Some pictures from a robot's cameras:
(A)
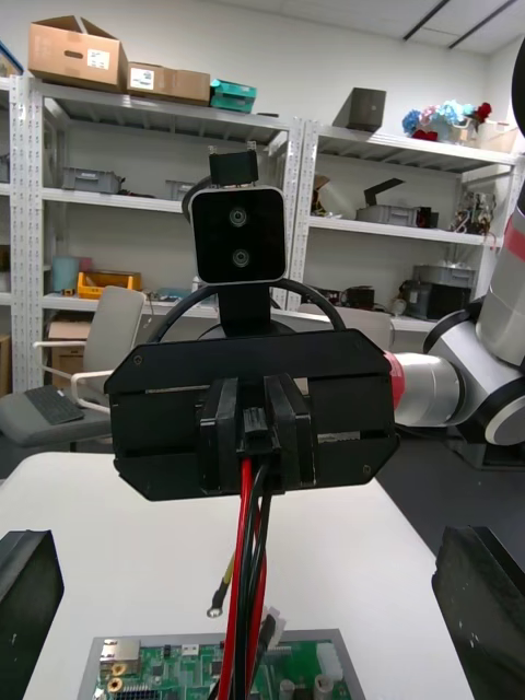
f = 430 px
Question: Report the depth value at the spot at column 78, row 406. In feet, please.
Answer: 5.8

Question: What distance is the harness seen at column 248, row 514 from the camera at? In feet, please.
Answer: 0.3

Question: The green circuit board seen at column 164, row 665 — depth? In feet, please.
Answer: 1.0

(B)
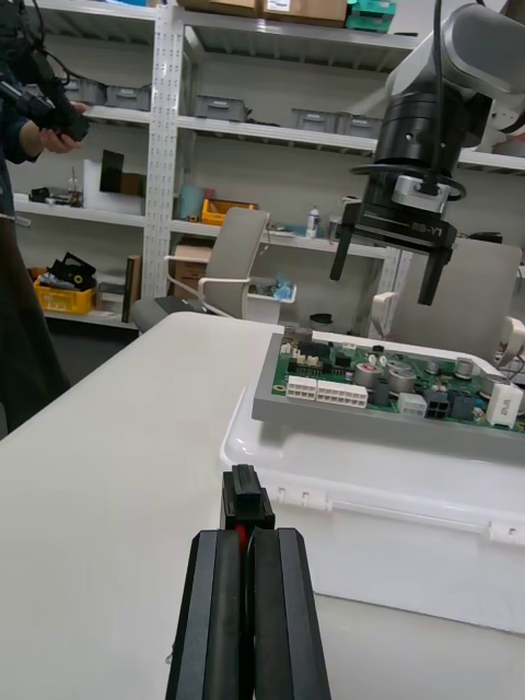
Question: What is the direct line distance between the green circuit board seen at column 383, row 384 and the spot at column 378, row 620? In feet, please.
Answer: 0.5

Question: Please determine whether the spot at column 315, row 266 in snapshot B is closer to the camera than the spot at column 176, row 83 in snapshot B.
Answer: No

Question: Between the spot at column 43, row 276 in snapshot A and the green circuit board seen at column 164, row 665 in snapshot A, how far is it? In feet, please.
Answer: 7.7

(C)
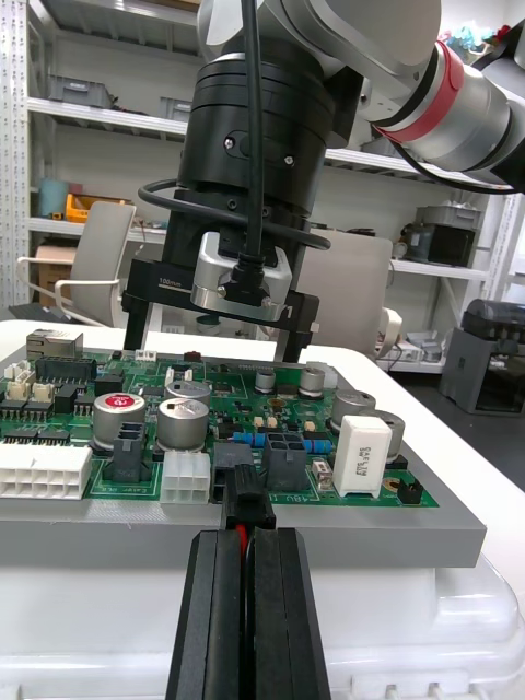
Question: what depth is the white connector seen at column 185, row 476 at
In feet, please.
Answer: 0.4

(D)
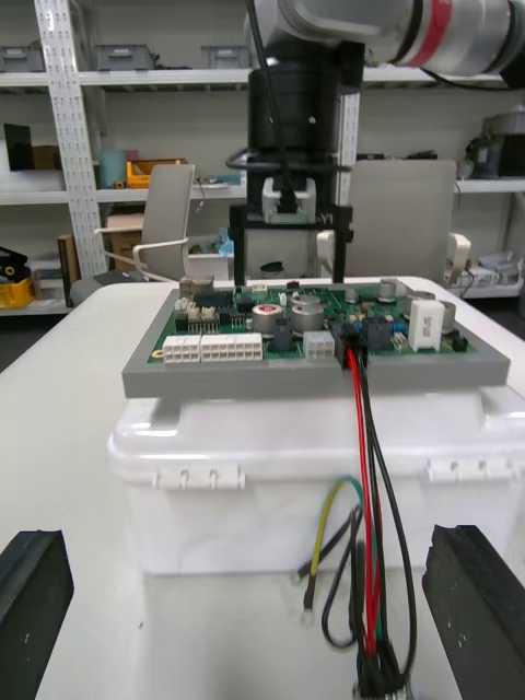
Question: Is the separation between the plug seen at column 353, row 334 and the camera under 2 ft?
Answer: Yes

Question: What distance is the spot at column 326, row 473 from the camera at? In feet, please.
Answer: 0.8

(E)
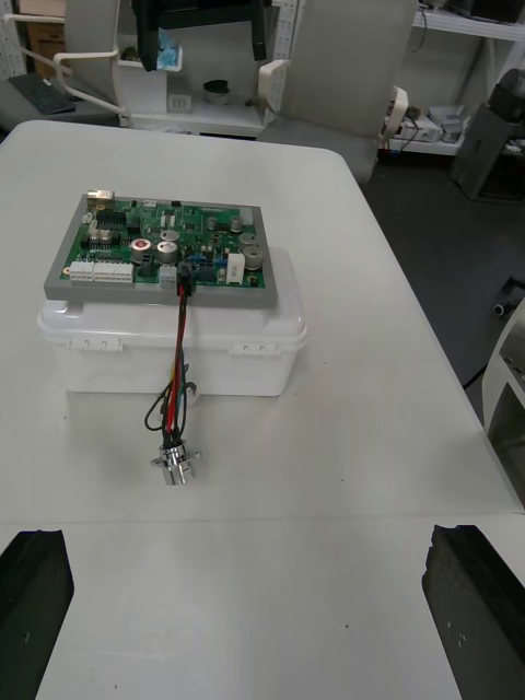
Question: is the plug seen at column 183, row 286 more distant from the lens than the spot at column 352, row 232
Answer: No

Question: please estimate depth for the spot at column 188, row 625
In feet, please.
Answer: 1.1

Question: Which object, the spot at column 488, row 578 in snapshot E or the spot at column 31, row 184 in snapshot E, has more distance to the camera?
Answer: spot at column 31, row 184 in snapshot E

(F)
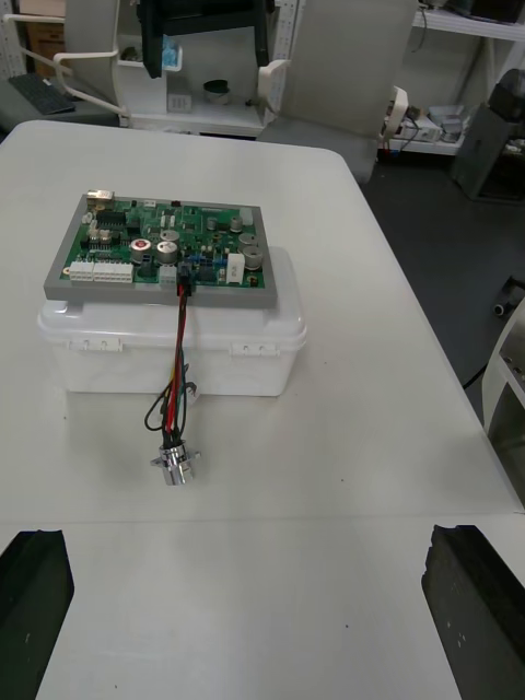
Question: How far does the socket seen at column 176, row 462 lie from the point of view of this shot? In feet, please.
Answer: 1.1

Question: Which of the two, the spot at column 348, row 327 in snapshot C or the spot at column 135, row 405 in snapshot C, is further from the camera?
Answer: spot at column 348, row 327 in snapshot C

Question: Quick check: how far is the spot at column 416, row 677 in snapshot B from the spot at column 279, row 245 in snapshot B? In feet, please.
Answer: 8.9

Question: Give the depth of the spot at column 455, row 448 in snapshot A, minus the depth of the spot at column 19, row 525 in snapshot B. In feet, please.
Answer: 7.9

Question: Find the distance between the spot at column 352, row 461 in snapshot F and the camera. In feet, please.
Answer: 1.5

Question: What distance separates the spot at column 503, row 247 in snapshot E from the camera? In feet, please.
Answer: 7.4

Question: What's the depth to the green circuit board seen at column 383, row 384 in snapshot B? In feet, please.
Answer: 1.0

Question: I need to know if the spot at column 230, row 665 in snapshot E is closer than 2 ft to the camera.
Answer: Yes

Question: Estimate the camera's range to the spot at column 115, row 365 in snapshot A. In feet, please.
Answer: 5.7

